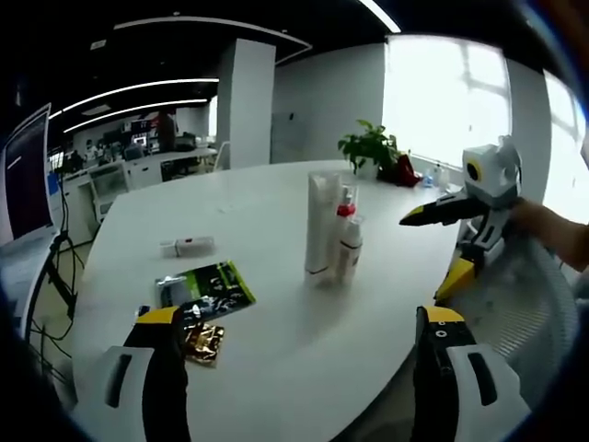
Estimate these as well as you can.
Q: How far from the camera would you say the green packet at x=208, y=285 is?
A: 290 mm.
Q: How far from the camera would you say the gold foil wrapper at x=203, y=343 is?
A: 195 mm.
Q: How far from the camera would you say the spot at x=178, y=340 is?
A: 73 mm.
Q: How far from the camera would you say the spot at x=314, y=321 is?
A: 250 mm.
